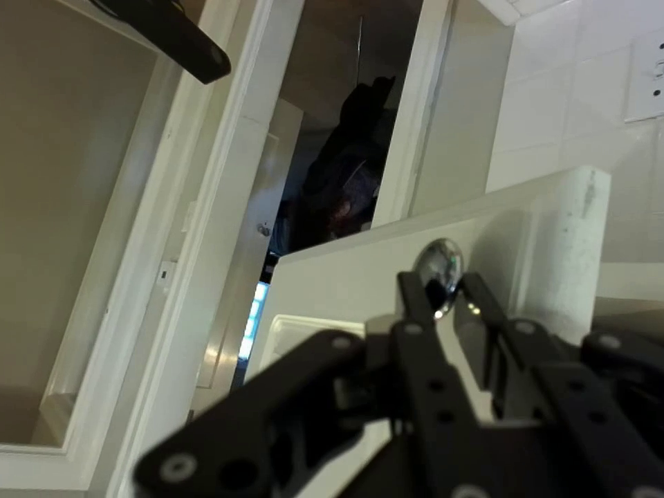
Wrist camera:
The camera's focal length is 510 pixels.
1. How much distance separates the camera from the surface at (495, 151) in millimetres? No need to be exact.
about 749 millimetres
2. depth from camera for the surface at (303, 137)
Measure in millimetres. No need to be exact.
about 3586 millimetres
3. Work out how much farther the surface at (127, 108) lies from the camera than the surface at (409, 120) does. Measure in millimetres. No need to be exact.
about 2073 millimetres
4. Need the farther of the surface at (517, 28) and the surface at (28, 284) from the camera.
the surface at (28, 284)
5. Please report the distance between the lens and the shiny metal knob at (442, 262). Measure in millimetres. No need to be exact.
about 183 millimetres
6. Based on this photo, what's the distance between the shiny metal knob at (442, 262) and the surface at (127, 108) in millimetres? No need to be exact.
about 3179 millimetres
